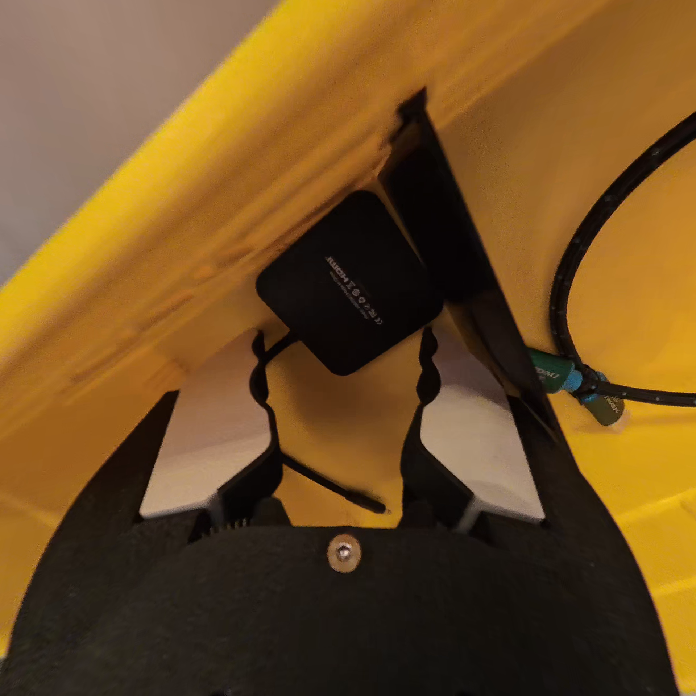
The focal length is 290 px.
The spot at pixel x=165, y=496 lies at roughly 0.06 meters from the camera.
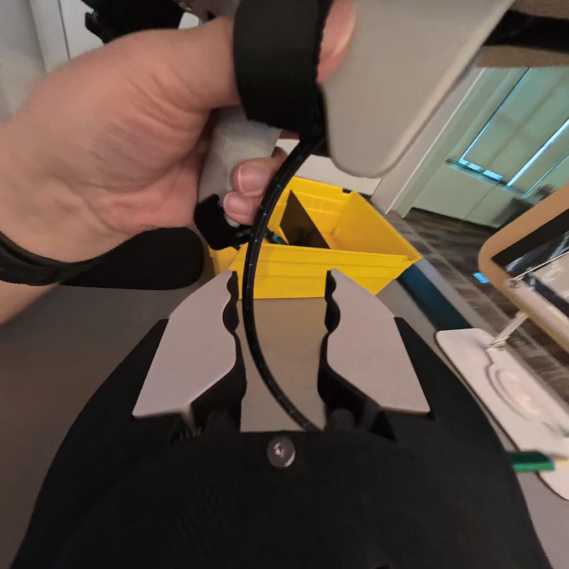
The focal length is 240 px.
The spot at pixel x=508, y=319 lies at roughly 2.23 meters from the camera.
